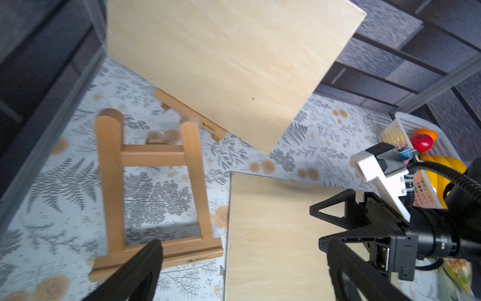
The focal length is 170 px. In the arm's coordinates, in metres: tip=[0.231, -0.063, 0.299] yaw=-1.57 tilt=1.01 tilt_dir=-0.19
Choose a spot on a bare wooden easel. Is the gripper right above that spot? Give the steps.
Bare wooden easel: pixel (184, 251)
Where the gripper would land: (202, 249)
Error right in the picture: about -0.030 m
Error up in the picture: about -0.002 m
Picture right, in the arm's axes = (cos(yaw), sin(yaw)) = (cos(-1.57), sin(-1.57)) = (0.001, -1.000)
Picture up, in the arm's axes = (-sin(yaw), cos(yaw)) = (1.000, 0.001)
Move = error right * picture right + error up * picture up = -0.030 * (0.001, -1.000) + (-0.002) * (1.000, 0.001) = (-0.002, 0.030) m
New position = tip + move = (0.231, -0.063) + (-0.002, 0.030) = (0.229, -0.033) m
Length of the move = sqrt((-0.002)^2 + 0.030^2) = 0.030 m
Lined up (within 0.02 m)? 0.030 >= 0.02, so no
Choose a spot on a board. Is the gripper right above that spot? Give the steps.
Board: pixel (241, 59)
Where the gripper would land: (202, 249)
Error right in the picture: about 0.026 m
Error up in the picture: about 0.302 m
Picture right, in the arm's axes = (cos(yaw), sin(yaw)) = (cos(-1.57), sin(-1.57)) = (0.001, -1.000)
Picture up, in the arm's axes = (-sin(yaw), cos(yaw)) = (1.000, 0.001)
Move = error right * picture right + error up * picture up = 0.026 * (0.001, -1.000) + 0.302 * (1.000, 0.001) = (0.302, -0.026) m
New position = tip + move = (0.231, -0.063) + (0.302, -0.026) = (0.533, -0.089) m
Length of the move = sqrt(0.302^2 + (-0.026)^2) = 0.303 m
Lined up (within 0.02 m)? 0.303 >= 0.02, so no
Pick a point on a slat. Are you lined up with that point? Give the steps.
Slat: pixel (149, 155)
Where the gripper would land: (202, 249)
Error right in the picture: about -0.079 m
Error up in the picture: about 0.080 m
Picture right, in the arm's axes = (cos(yaw), sin(yaw)) = (cos(-1.57), sin(-1.57)) = (0.001, -1.000)
Picture up, in the arm's axes = (-sin(yaw), cos(yaw)) = (1.000, 0.001)
Move = error right * picture right + error up * picture up = -0.079 * (0.001, -1.000) + 0.080 * (1.000, 0.001) = (0.080, 0.079) m
New position = tip + move = (0.231, -0.063) + (0.080, 0.079) = (0.311, 0.016) m
Length of the move = sqrt(0.080^2 + 0.079^2) = 0.112 m
Lined up (within 0.02 m)? 0.112 >= 0.02, so no
